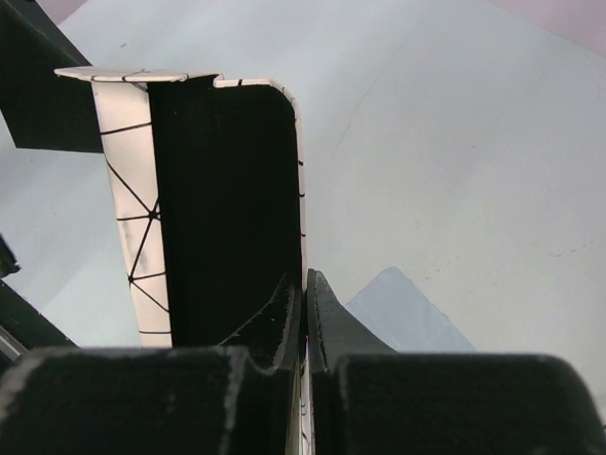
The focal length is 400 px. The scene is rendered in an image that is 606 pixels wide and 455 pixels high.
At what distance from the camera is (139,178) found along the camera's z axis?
16.6cm

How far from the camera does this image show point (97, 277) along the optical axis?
17.95 inches

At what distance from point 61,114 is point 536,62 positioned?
0.592m

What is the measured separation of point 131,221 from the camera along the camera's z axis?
0.173m

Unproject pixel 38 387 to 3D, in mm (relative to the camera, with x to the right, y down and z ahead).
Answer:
(-22, 13, 32)

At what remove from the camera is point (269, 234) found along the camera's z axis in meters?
0.159

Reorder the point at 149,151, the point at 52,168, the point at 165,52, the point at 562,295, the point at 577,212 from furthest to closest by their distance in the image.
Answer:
the point at 165,52
the point at 52,168
the point at 577,212
the point at 562,295
the point at 149,151

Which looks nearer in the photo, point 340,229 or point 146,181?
point 146,181

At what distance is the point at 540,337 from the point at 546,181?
19.0 cm

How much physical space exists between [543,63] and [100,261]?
62.8cm

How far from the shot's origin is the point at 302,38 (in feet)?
1.866

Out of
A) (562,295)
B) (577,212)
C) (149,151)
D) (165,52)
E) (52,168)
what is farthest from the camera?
(165,52)

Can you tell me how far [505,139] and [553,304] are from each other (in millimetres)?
211

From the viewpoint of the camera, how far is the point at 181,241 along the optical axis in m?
0.178

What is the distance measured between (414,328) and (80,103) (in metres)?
0.373

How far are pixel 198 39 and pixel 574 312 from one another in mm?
590

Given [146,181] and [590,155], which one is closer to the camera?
[146,181]

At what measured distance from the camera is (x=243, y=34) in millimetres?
573

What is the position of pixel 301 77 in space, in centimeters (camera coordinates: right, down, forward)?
(-0.2, -20.3, 54.6)

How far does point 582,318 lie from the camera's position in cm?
42.7

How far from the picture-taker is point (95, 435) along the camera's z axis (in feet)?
0.099

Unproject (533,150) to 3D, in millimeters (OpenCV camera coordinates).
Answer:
(290, -97, 499)

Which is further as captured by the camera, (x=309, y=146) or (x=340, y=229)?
(x=309, y=146)
